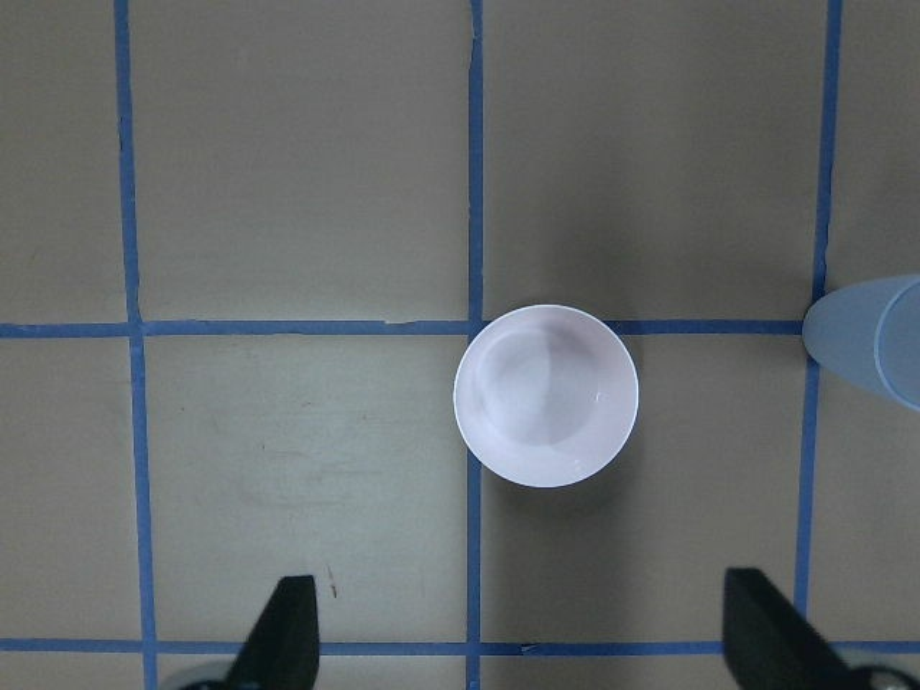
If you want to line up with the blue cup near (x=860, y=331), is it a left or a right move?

Right.

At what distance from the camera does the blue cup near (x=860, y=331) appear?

14.9 inches.

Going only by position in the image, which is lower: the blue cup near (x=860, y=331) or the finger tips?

The finger tips.

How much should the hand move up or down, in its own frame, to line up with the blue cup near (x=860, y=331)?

Up by 1.6 inches.

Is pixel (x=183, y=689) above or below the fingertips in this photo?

Below.

